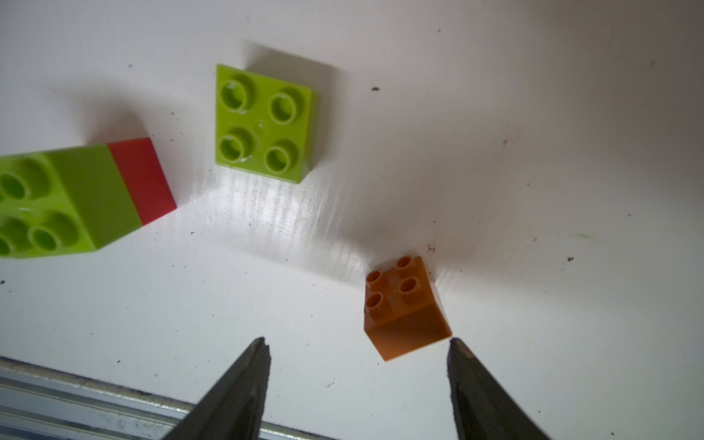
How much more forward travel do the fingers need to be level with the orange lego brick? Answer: 1.0 cm
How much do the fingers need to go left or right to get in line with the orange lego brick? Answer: 1.9 cm to the right
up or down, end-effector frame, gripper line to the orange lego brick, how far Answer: 1.3 cm up
